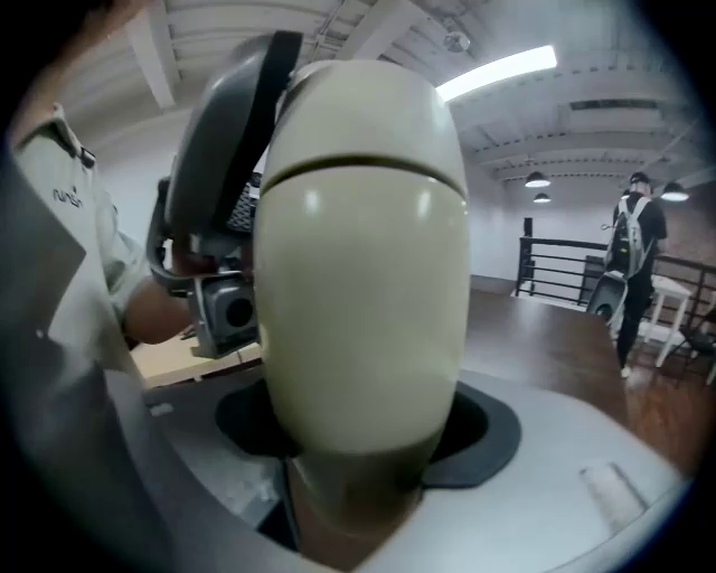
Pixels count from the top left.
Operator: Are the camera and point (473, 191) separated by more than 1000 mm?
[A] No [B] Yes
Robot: [B] Yes
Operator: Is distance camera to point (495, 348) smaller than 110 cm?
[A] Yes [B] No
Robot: [A] Yes
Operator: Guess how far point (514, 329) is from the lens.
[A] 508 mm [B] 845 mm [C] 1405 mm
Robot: [A] 508 mm
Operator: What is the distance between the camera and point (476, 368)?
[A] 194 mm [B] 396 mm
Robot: [B] 396 mm
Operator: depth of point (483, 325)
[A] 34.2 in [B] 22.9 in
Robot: [B] 22.9 in
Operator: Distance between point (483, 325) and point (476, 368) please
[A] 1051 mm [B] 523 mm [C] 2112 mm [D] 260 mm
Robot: [D] 260 mm
